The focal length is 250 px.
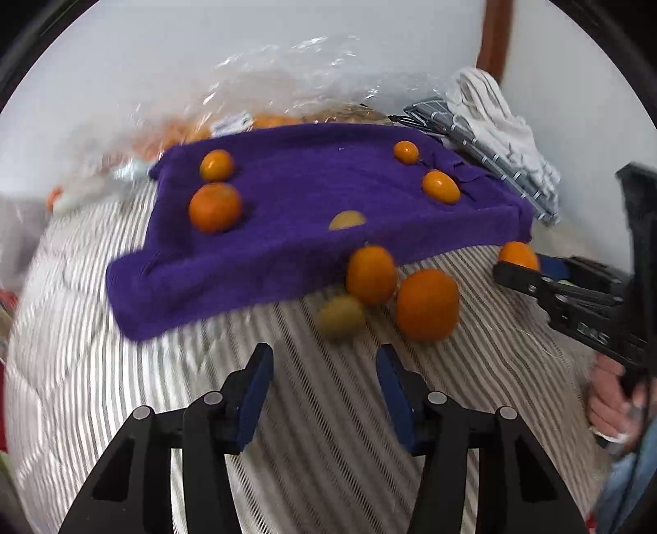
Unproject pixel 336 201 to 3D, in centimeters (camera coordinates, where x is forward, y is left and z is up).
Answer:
(21.6, -1.1, 7.4)

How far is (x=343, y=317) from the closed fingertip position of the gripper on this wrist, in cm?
2.0

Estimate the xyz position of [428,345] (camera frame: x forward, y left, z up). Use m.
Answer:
(0.143, -0.064, -0.037)

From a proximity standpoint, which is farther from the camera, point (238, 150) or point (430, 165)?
point (430, 165)

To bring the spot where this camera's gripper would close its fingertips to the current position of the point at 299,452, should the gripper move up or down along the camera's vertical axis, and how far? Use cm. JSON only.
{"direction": "down", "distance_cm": 4.6}

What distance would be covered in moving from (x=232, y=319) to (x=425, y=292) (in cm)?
11.1

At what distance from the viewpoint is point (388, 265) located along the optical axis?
0.14m

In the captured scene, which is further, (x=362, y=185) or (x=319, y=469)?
(x=362, y=185)

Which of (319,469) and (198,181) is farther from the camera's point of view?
(198,181)

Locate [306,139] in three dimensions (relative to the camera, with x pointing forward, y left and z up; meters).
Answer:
(0.272, 0.023, 0.179)

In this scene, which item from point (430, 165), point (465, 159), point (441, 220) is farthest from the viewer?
point (465, 159)

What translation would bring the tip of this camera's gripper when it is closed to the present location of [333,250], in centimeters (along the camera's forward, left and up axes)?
(1.3, -0.5, 5.4)

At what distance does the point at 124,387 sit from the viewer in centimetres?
10.7

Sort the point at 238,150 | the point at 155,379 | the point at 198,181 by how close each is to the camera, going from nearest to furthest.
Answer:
the point at 155,379 → the point at 198,181 → the point at 238,150

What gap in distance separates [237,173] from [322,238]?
162 mm

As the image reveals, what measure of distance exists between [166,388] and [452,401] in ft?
0.46

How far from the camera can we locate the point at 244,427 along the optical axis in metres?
0.07

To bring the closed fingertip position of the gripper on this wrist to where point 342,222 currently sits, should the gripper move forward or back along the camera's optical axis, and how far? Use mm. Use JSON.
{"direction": "forward", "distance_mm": 34}

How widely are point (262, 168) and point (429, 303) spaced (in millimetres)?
219

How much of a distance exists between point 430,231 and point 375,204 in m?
0.07

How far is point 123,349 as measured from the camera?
0.397 feet

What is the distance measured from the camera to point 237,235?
0.18m

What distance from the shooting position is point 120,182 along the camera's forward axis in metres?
0.21

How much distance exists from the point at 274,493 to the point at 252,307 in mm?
107

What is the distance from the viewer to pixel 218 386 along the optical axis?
4.67 inches

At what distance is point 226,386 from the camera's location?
3.19 inches

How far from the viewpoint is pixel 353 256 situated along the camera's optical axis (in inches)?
5.82
